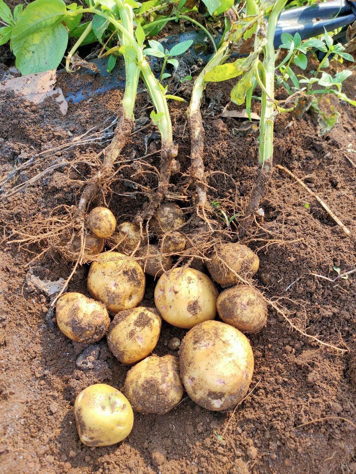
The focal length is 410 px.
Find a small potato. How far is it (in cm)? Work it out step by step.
Position in the image: (215, 365)
Edges: (210, 321), (221, 409)
Size in the image = sqrt((221 - 210)^2 + (409 - 321)^2) = 89 px
Real size: about 8.6 cm
Distance = focal length * real size / size in the image = 410 * 8.6 / 89 = 39.6 cm
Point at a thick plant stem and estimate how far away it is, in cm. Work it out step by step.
Position in the image: (199, 128)
Edges: (198, 204), (225, 41)
Size in the image = sqrt((225 - 198)^2 + (204 - 41)^2) = 165 px
Real size: about 19.7 cm
Distance = focal length * real size / size in the image = 410 * 19.7 / 165 = 49.0 cm
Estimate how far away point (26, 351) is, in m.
0.426
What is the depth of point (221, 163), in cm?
51.1
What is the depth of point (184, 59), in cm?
56.3
